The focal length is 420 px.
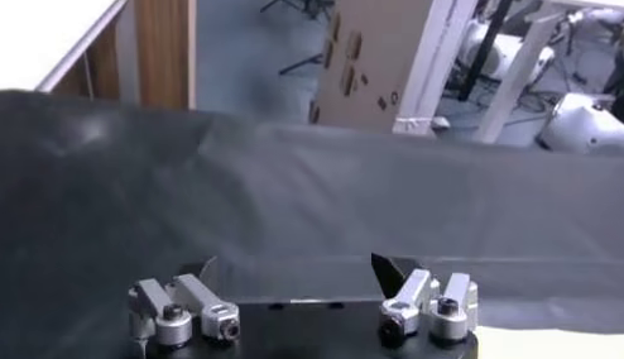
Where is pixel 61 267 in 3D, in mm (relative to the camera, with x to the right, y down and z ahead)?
(-147, 52, 234)

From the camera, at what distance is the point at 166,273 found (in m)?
0.246

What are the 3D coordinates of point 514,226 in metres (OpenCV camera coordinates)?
(0.162, 0.038, 0.346)

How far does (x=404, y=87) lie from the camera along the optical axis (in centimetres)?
109.3

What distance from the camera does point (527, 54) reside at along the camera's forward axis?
1.366 m

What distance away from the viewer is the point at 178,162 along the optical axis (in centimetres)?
32.3

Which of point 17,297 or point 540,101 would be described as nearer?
point 17,297

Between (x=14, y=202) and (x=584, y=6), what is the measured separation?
1.368 meters

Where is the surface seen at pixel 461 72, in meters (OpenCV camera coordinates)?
(0.912, -0.655, 2.593)

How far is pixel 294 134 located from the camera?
38.3cm

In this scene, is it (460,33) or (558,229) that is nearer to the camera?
(558,229)

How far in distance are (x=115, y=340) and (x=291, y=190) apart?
0.530ft

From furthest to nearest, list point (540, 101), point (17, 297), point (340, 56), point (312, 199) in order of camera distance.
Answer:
point (540, 101), point (340, 56), point (312, 199), point (17, 297)

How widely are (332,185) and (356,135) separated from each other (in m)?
0.082

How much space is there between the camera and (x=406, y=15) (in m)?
1.073

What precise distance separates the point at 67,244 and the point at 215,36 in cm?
250.4

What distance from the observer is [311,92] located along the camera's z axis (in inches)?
86.70

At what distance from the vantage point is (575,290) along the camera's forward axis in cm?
30.7

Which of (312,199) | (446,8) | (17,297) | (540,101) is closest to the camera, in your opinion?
(17,297)

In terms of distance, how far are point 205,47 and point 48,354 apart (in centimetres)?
239.2

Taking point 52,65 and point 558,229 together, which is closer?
point 558,229

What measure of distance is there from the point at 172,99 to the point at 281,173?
2.248 feet

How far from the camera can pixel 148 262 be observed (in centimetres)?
24.9
